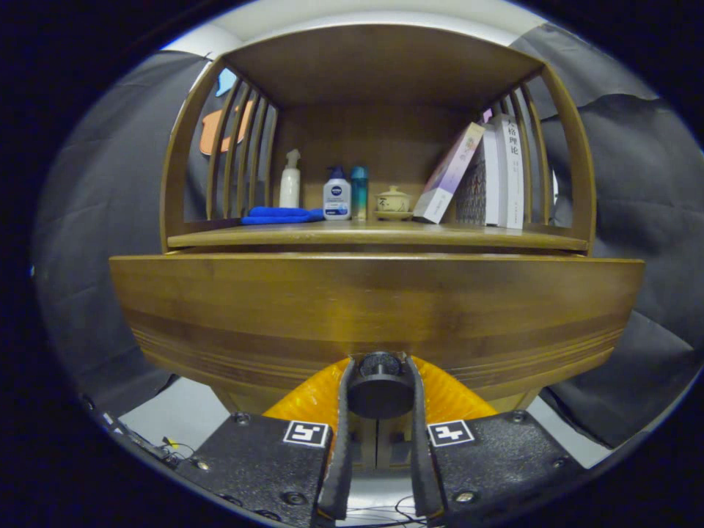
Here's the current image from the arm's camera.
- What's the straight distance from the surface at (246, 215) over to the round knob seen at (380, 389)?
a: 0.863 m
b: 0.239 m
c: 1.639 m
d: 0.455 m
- d
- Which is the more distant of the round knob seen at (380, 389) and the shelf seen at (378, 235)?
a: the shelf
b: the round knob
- a
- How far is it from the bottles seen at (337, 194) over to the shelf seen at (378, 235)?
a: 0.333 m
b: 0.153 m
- a
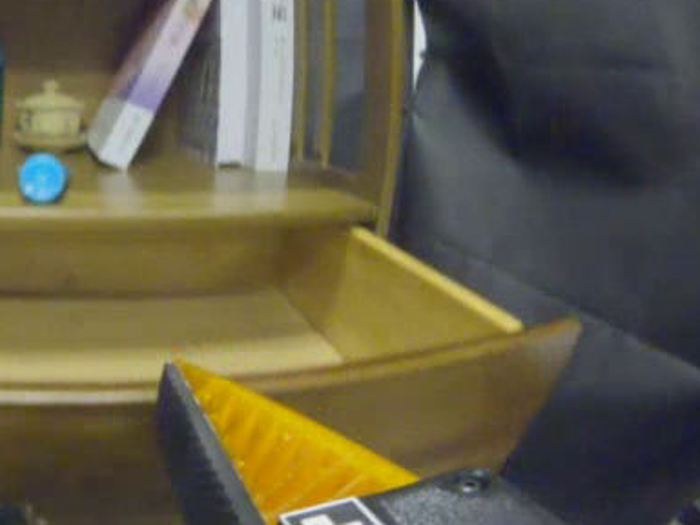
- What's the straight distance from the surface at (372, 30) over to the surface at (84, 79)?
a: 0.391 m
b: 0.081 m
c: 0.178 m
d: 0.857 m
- a
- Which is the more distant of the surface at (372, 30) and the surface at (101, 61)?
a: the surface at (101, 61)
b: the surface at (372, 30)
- a
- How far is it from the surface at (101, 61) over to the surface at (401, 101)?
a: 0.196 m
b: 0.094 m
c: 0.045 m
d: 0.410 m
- d
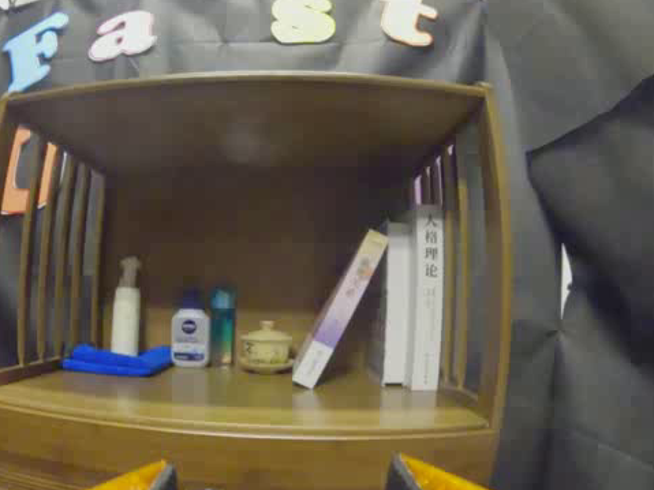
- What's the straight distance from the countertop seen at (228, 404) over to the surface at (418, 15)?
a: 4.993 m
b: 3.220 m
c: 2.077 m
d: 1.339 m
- d
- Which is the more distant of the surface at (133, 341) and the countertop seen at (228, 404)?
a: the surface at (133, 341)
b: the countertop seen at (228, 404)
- a
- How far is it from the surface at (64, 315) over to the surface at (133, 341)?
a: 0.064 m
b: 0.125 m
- b
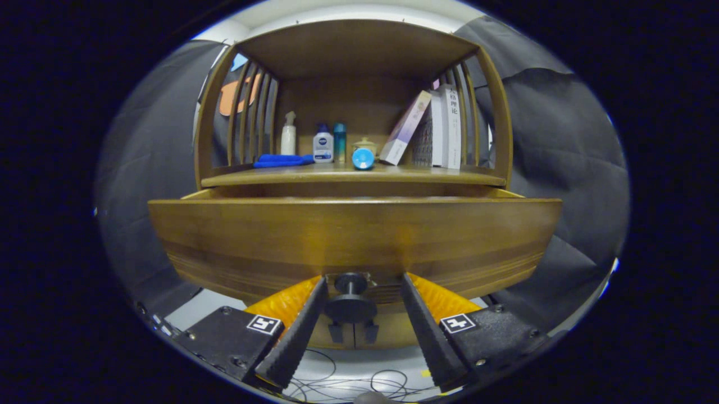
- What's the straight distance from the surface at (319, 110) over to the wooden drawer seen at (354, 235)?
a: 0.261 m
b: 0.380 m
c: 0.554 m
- c
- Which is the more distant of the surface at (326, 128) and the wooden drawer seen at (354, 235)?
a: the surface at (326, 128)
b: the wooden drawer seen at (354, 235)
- a
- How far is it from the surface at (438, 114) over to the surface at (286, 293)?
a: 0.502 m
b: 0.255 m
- a
